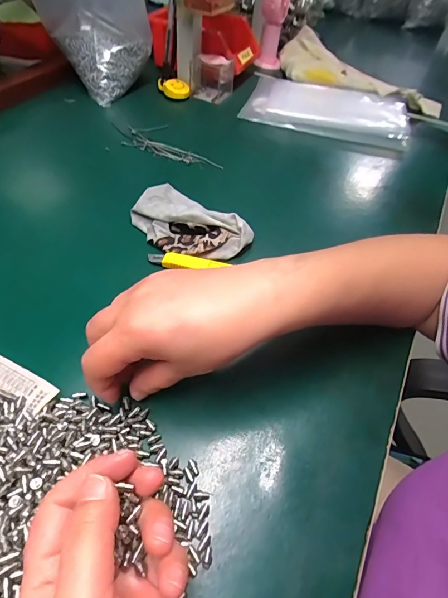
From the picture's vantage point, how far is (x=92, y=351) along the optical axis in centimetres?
22.5

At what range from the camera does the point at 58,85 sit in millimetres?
586

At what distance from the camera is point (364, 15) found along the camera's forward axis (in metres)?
1.237

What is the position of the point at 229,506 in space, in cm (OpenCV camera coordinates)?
(0.3, 13.1, 23.4)

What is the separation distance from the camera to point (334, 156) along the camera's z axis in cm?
54.0

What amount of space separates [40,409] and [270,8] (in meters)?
0.815

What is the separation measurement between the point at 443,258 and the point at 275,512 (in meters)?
0.219

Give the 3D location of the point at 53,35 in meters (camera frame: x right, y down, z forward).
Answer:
(-0.275, -0.425, 0.595)

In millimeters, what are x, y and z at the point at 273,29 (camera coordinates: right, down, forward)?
(99, -539, 736)

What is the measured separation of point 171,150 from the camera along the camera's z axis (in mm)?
507

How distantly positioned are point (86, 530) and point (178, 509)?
88 mm

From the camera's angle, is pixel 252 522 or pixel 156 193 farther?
pixel 156 193

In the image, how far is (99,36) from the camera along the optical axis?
0.571 meters

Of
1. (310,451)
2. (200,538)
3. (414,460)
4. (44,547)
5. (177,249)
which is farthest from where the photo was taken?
(414,460)

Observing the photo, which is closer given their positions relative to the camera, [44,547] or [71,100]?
[44,547]

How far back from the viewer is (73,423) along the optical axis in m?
0.252

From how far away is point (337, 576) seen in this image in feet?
0.693

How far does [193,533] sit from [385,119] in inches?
24.65

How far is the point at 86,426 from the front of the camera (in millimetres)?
249

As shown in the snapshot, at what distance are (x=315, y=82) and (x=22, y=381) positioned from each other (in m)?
0.654

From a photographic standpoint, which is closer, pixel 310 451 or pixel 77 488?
pixel 77 488

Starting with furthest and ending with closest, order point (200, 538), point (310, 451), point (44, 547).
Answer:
point (310, 451) > point (200, 538) > point (44, 547)

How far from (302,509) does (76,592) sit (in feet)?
0.473
